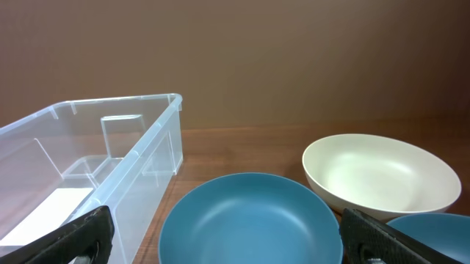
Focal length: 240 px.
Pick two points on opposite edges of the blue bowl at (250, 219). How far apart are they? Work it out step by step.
Real size ~ 20.1 cm
Edge pixels: (167, 218), (335, 218)
Size in pixels = 335 - 167 = 168 px
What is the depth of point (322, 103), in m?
0.600
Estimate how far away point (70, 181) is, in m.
0.462
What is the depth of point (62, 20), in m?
0.535
